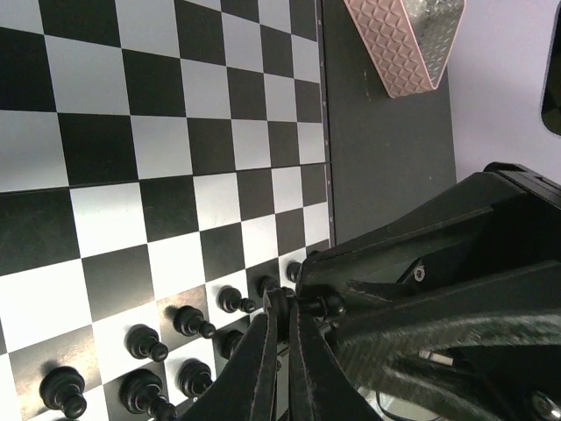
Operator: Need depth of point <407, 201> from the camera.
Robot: ~44.2 centimeters
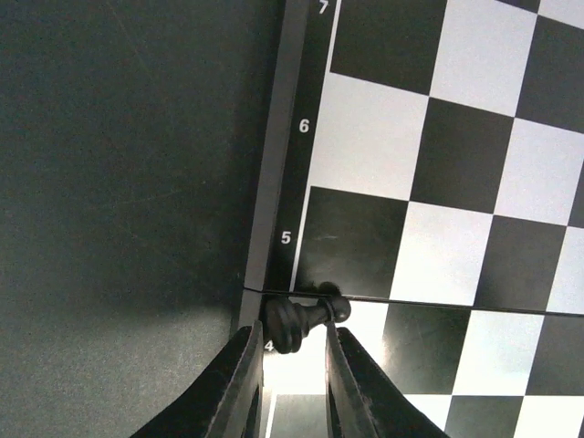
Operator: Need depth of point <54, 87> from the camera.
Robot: ~9.8 centimeters
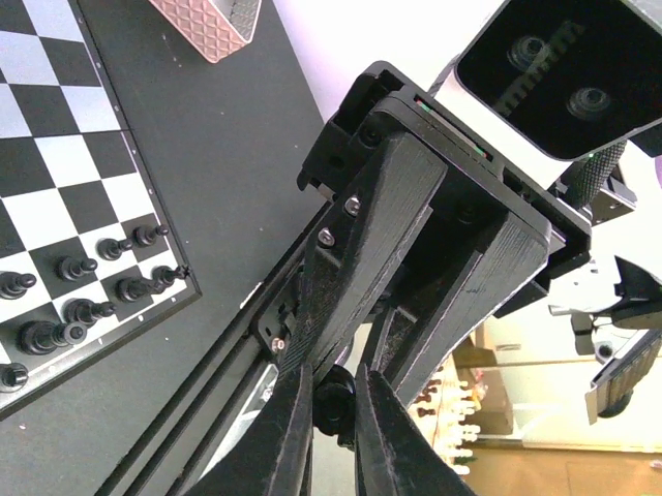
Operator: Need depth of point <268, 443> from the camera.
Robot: ~6.0 centimeters
